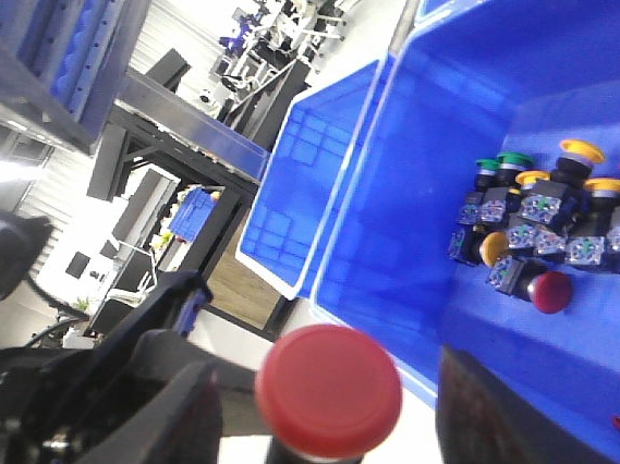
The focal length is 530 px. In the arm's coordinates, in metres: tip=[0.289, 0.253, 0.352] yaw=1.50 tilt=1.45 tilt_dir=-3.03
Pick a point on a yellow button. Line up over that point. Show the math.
Yellow button: pixel (581, 148)
Spot straight below the gripper: (361, 409)
Gap right in the picture ≈ 0.049 m
Gap up in the picture ≈ 0.339 m
Picture right, in the arm's axes = (cos(yaw), sin(yaw)) = (cos(1.50), sin(1.50)) = (0.071, 0.997)
Picture up, in the arm's axes = (-sin(yaw), cos(yaw)) = (-0.997, 0.071)
Move = gap right × picture right + gap up × picture up = 0.049 × (0.071, 0.997) + 0.339 × (-0.997, 0.071) = (-0.335, 0.073) m
Goal = tip + move = (0.289, 0.253) + (-0.335, 0.073) = (-0.046, 0.326) m
Distance to move = √((-0.335)² + 0.073²) = 0.343 m
Lined up to begin with (within 0.02 m)? 0.343 ≥ 0.02, so no
